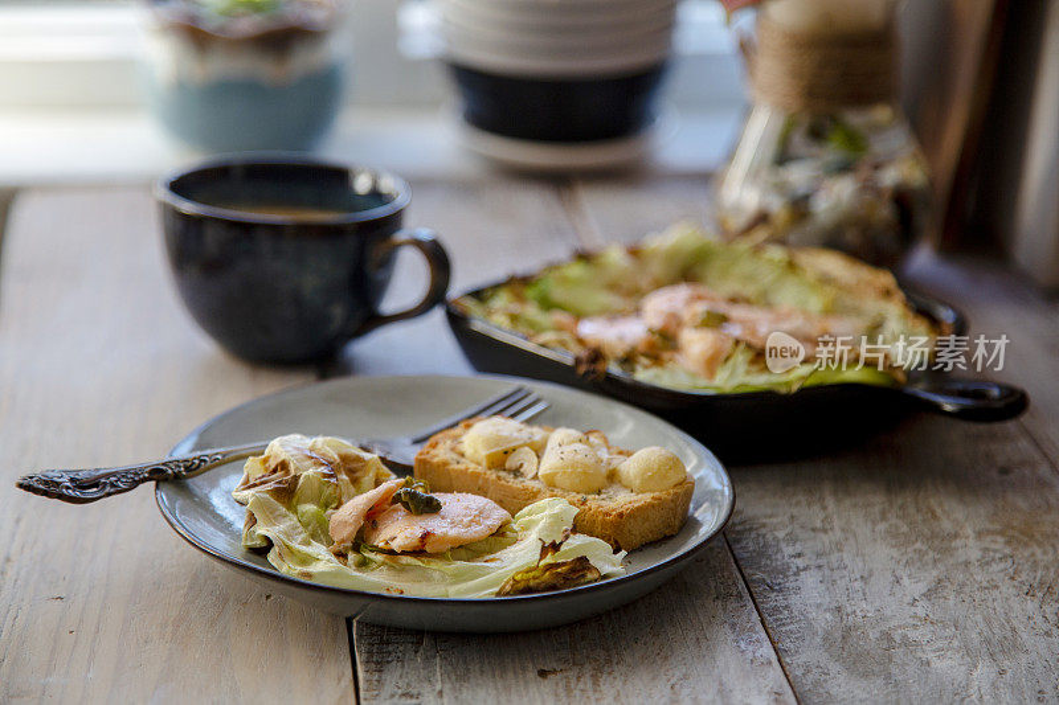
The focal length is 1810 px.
how big is the baked cabbage seen at <351, 472> lengthwise
Answer:
Best guess, 14.1 cm.
gripper aperture needed for the black coffee mug seen at <289, 253>?
Answer:
9.2 cm
Which is closer to where the photo was taken from, the black coffee mug seen at <289, 253> or the baked cabbage seen at <351, 472>?
Answer:
The baked cabbage is in front.
Before I go further, how long is the silver fork seen at <221, 456>?
Answer:
I'd say 19.8 cm.
